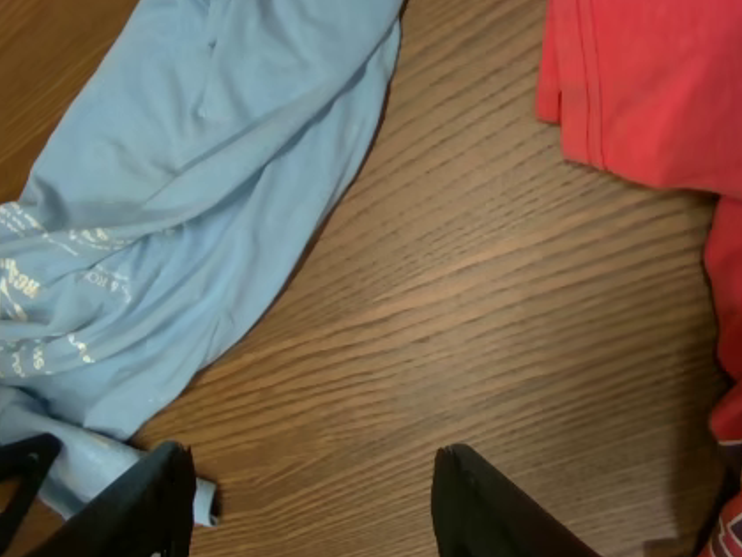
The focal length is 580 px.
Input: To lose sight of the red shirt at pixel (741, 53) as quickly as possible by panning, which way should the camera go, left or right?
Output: left
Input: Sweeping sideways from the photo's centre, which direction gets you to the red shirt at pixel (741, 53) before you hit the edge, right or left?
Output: right
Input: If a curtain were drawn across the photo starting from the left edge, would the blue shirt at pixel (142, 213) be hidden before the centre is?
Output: yes
